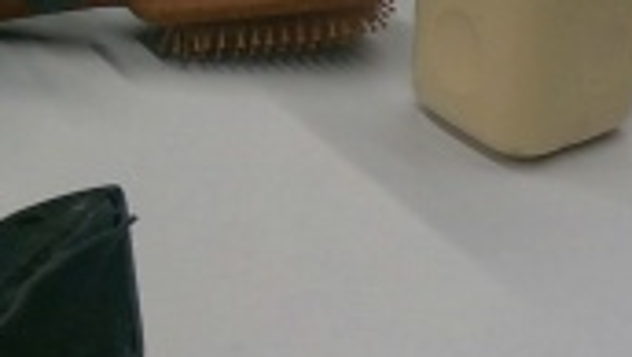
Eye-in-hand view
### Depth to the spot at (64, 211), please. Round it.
Looks like 0.09 m.

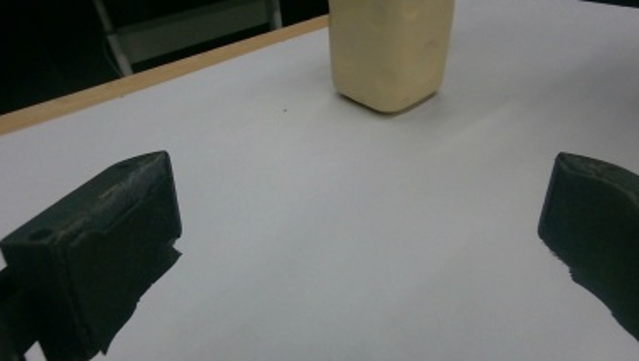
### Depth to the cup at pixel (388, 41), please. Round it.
Looks like 0.27 m.

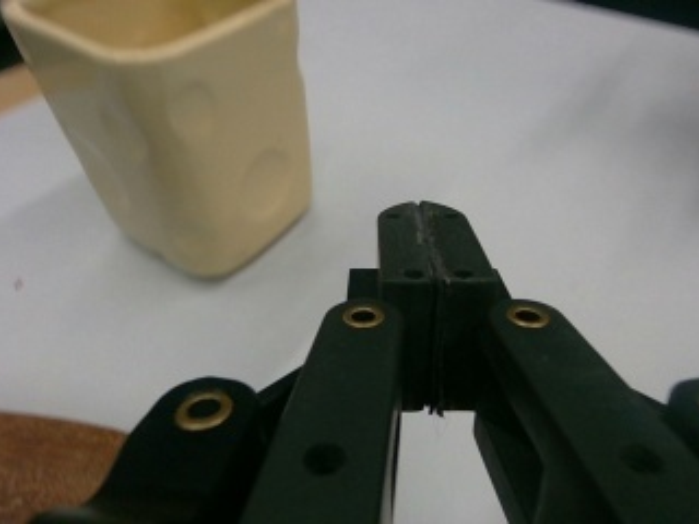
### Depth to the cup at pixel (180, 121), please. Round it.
Looks like 0.16 m.

